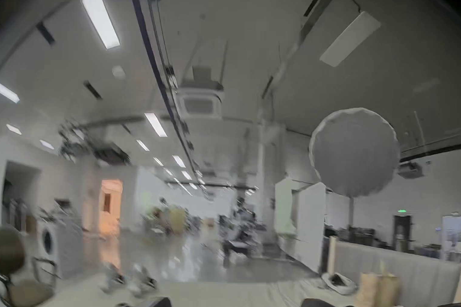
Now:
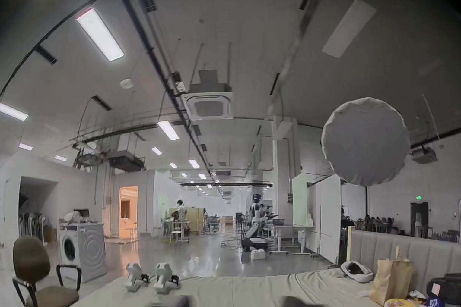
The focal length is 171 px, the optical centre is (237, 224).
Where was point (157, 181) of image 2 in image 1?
[141, 177]
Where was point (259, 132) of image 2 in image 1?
[247, 135]
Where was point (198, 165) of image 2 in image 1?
[183, 163]
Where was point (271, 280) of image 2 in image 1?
[251, 288]
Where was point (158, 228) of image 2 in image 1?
[140, 226]
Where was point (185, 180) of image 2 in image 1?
[169, 177]
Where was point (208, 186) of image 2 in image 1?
[192, 185]
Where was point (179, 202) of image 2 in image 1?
[162, 200]
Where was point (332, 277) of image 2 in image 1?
[313, 288]
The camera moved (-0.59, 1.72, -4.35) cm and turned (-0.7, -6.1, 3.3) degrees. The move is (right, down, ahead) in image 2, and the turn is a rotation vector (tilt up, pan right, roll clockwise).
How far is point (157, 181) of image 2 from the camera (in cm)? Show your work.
Same point in image 1: (141, 177)
Lens distortion: too large to triangulate
Estimated depth ≈ 687.3 cm
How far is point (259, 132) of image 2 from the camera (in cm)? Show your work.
Same point in image 1: (247, 135)
Lens distortion: too large to triangulate
Estimated depth ≈ 717.6 cm
